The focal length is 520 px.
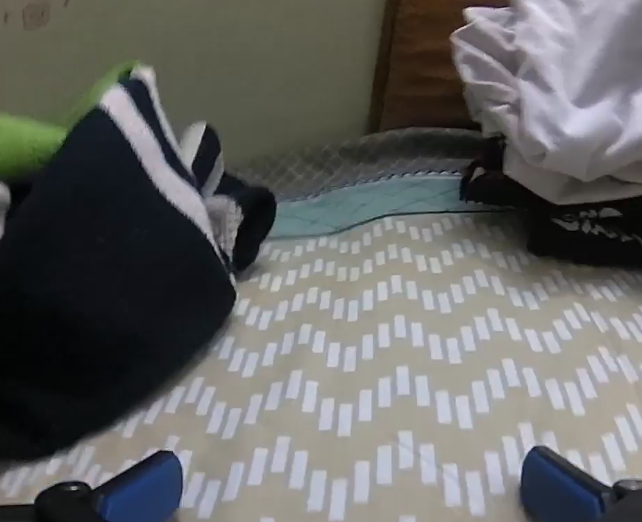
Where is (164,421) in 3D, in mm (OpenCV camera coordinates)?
(-71, 69, 216)

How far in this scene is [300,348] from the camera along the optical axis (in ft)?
0.835

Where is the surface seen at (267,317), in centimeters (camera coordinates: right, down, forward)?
(-3.0, 3.1, 28.4)

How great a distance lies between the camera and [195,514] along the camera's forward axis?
0.168 metres

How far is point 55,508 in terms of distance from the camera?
7.7 centimetres

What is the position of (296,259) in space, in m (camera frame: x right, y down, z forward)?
(-0.017, -0.001, 0.344)

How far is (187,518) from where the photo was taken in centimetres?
16.7

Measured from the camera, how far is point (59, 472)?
193 millimetres

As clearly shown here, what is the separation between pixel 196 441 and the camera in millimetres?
203

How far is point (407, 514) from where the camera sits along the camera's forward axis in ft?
0.521

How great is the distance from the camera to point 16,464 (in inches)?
7.86

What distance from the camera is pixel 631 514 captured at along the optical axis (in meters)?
0.070
